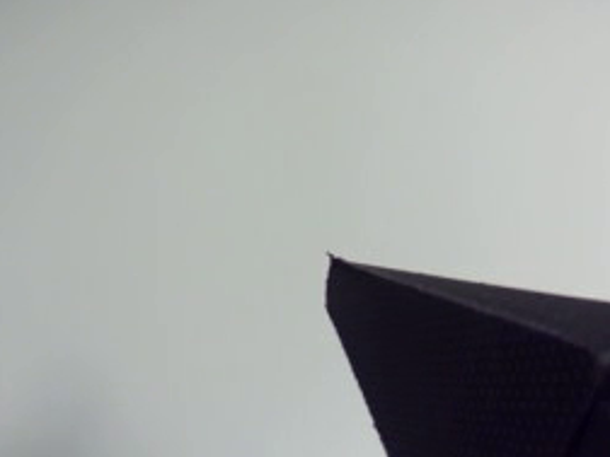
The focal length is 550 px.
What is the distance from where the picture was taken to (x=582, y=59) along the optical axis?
1.600 feet

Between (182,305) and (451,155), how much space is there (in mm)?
217

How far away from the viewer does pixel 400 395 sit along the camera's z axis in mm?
93

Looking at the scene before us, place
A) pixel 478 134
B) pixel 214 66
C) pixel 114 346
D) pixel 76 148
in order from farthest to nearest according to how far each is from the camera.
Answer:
pixel 214 66
pixel 478 134
pixel 76 148
pixel 114 346

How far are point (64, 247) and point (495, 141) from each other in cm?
31.8

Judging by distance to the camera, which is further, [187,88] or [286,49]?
[286,49]

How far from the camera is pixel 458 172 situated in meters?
0.383

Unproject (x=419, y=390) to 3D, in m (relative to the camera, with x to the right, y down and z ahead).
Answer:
(0.020, 0.027, 0.087)

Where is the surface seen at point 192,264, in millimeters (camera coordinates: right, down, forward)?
(-66, 22, 322)

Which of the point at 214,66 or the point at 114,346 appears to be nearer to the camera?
the point at 114,346

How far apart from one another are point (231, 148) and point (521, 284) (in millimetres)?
218

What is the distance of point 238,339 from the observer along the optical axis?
29.5 cm

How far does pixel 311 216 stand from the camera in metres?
0.351

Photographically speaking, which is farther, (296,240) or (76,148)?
(76,148)

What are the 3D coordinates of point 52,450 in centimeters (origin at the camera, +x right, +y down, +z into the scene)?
(-11.8, 11.8, 24.2)

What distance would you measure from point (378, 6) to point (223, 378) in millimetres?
400

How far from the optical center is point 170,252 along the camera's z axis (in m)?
0.326

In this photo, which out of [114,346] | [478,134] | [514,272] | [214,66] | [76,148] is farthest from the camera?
[214,66]

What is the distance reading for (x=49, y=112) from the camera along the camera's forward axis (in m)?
0.398

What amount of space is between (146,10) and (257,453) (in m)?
0.430

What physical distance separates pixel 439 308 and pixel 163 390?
0.222 metres

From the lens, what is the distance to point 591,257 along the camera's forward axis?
0.341 m

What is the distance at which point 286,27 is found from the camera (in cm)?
48.7
